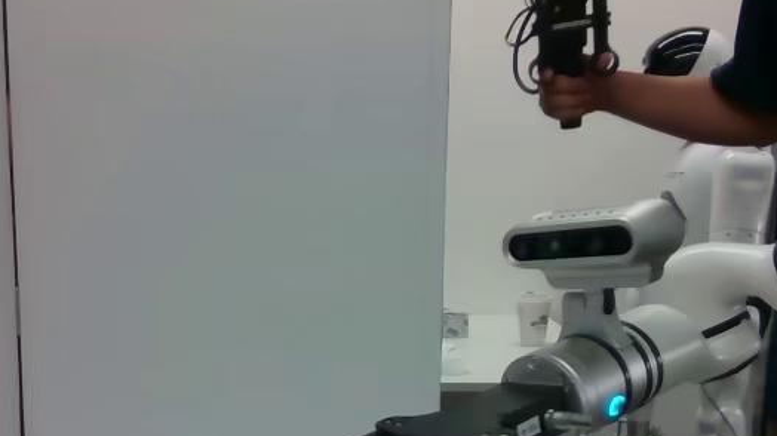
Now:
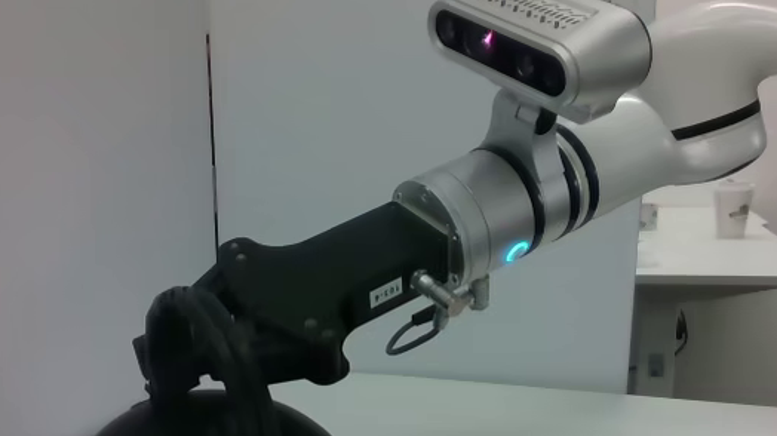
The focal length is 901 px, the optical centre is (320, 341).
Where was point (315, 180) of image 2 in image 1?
[124, 300]
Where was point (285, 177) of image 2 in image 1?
[93, 296]
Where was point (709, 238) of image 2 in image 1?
[514, 345]
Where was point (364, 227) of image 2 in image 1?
moved
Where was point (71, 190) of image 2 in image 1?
out of view
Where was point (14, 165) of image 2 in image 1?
out of view
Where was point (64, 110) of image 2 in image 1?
out of view
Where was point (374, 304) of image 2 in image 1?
moved
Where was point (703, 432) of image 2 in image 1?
out of view
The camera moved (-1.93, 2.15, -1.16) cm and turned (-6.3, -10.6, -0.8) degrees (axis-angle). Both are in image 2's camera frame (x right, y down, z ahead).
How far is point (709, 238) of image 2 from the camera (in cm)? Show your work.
Match in image 1: (514, 345)
Lens distortion: small
Without the rotation = (514, 345) rotated by (6.3, 10.6, 0.8) degrees = (700, 247)
Shift in x = 700 - 709 = -9 px, too small to triangulate
Estimated depth ≈ 208.8 cm
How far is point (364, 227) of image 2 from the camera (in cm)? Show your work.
Match in image 1: it moved, so can't triangulate
Estimated depth ≈ 39.7 cm
